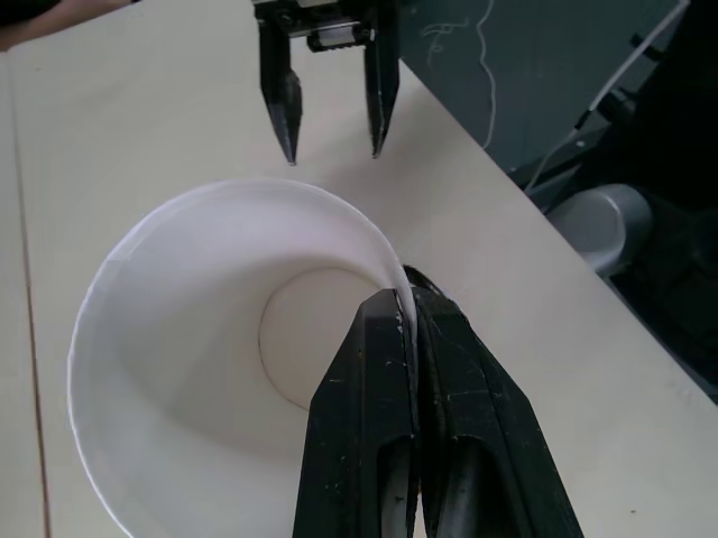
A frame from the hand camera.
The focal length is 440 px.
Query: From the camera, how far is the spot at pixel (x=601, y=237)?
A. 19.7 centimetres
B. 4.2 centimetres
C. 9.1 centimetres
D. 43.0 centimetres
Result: D
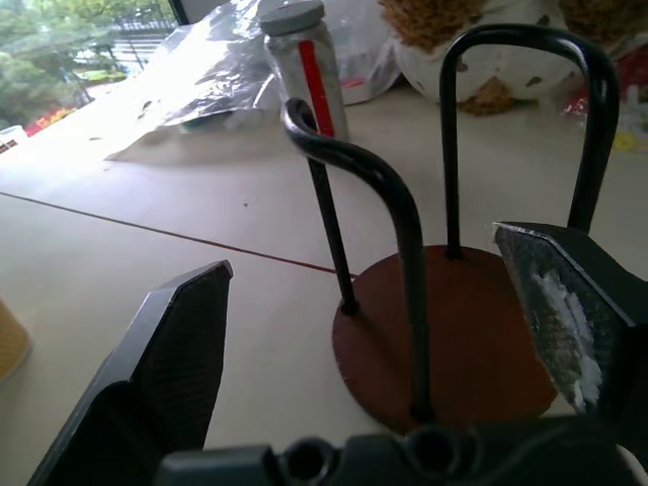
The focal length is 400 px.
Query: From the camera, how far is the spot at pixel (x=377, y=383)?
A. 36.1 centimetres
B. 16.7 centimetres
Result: B
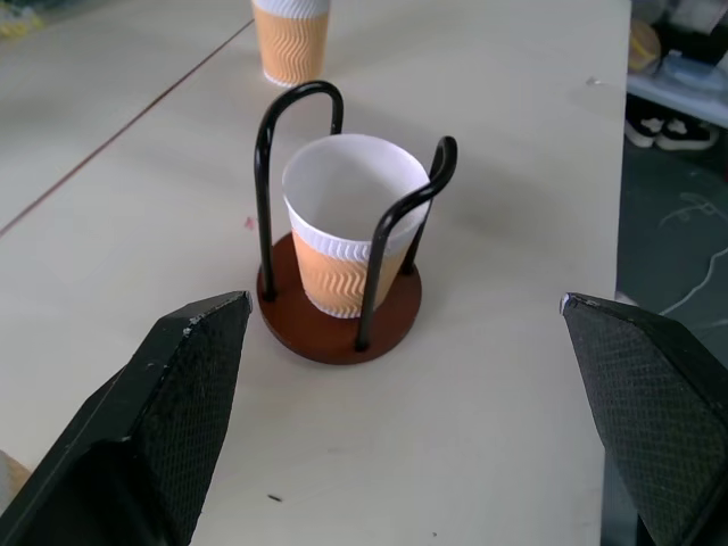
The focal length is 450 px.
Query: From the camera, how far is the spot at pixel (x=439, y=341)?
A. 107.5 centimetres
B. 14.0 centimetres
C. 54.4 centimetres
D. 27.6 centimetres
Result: D
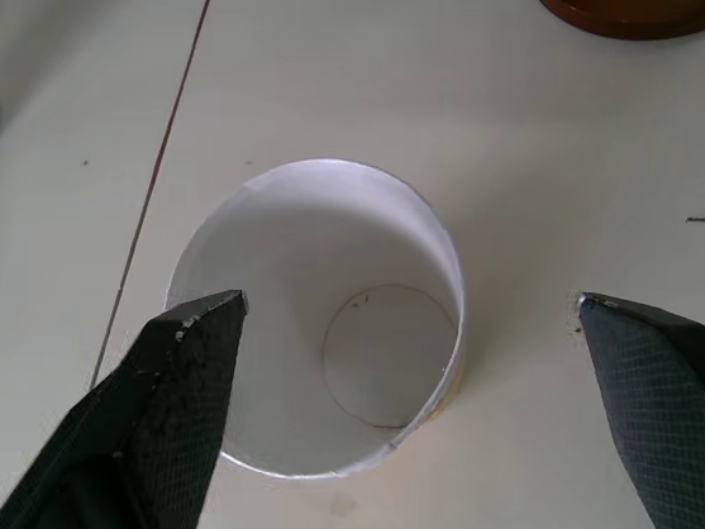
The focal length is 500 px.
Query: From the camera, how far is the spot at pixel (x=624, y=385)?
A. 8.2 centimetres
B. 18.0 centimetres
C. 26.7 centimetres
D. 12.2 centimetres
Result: A
